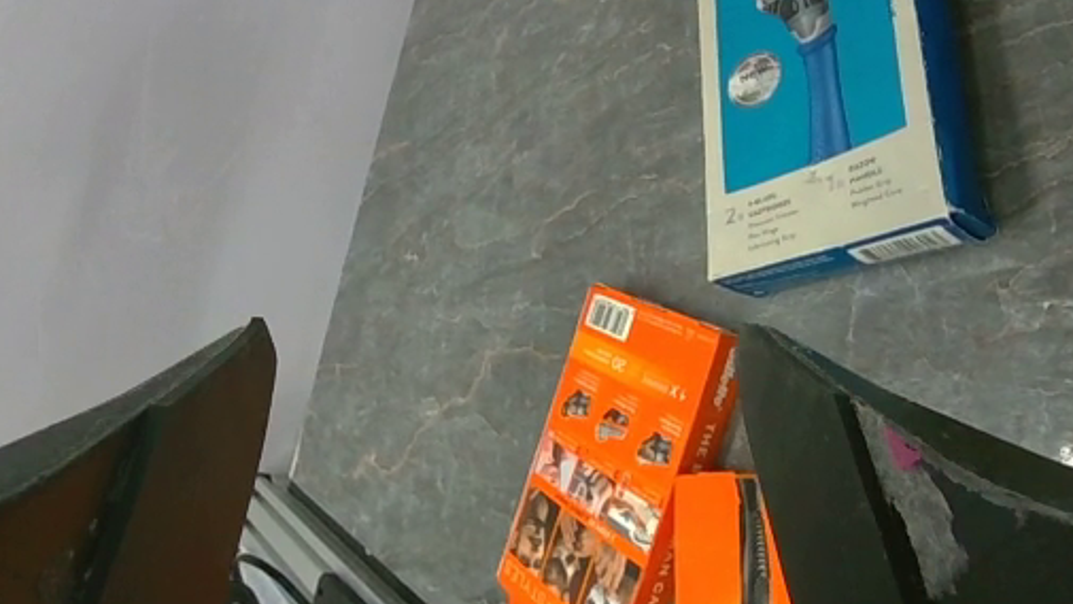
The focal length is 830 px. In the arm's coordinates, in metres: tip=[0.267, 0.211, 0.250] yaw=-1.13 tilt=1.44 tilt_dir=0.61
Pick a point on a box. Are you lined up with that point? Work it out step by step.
Box: pixel (838, 141)
Where the gripper would land if lowered vertically: (1062, 491)
Gap right in the image ≈ -0.031 m
Gap up in the image ≈ 0.142 m
Image right, in the arm's axes = (cos(yaw), sin(yaw)) = (cos(-1.13), sin(-1.13)) = (0.427, -0.904)
Image up, in the arm's axes = (-sin(yaw), cos(yaw)) = (0.904, 0.427)
Move = gap right × image right + gap up × image up = -0.031 × (0.427, -0.904) + 0.142 × (0.904, 0.427) = (0.115, 0.089) m
Target = tip + move = (0.267, 0.211) + (0.115, 0.089) = (0.382, 0.300) m
Length of the move = √(0.115² + 0.089²) = 0.145 m
Lined up (within 0.02 m)? 0.145 ≥ 0.02, so no
